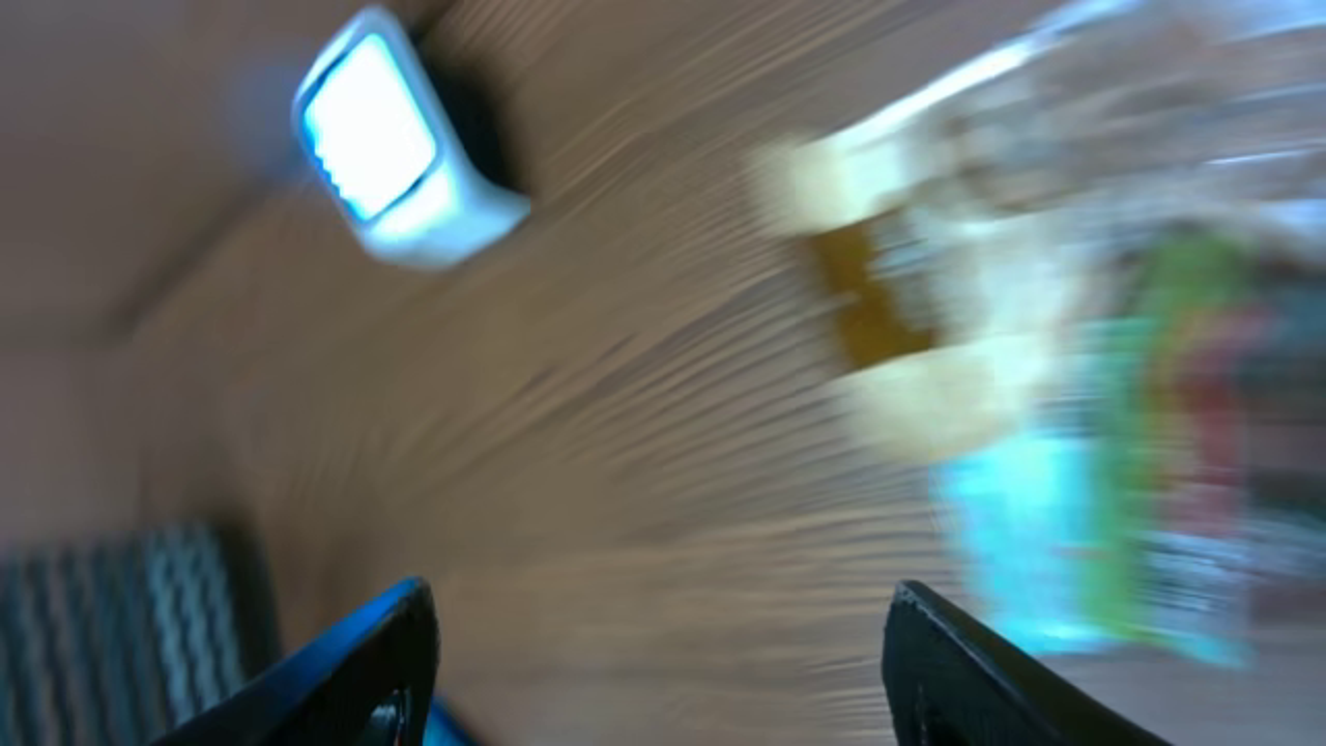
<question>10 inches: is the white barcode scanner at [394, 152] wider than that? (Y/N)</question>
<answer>N</answer>
